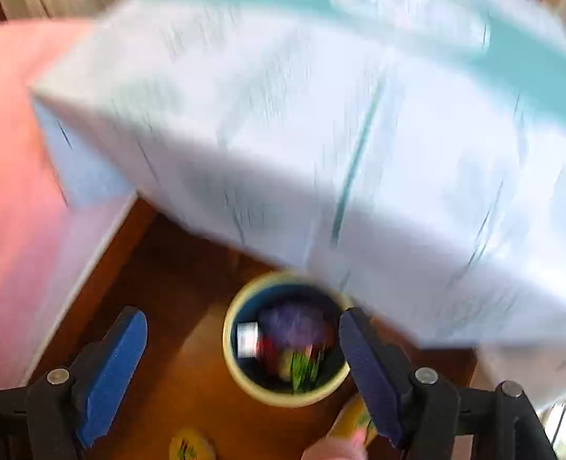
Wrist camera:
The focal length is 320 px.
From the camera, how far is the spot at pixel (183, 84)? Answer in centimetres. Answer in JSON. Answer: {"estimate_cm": 23.7}
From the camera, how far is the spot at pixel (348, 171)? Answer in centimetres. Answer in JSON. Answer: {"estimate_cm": 19.8}
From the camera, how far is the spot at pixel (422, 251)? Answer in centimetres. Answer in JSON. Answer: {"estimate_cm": 18.0}
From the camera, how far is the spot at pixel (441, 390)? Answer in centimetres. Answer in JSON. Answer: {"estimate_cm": 7.1}
